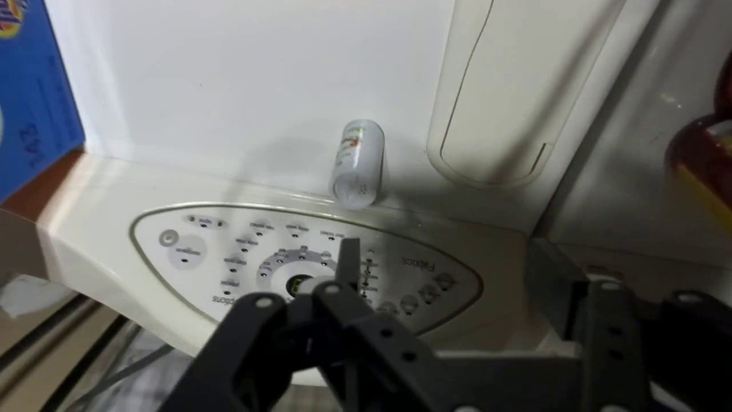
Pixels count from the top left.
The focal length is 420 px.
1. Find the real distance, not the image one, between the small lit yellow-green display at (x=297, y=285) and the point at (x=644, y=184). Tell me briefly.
14.2 inches or so.
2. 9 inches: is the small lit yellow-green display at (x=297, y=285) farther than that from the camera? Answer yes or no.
Yes
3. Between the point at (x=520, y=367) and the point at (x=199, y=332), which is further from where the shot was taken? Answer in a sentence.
The point at (x=199, y=332), it's more distant.
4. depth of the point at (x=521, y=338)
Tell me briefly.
Roughly 17.2 inches.
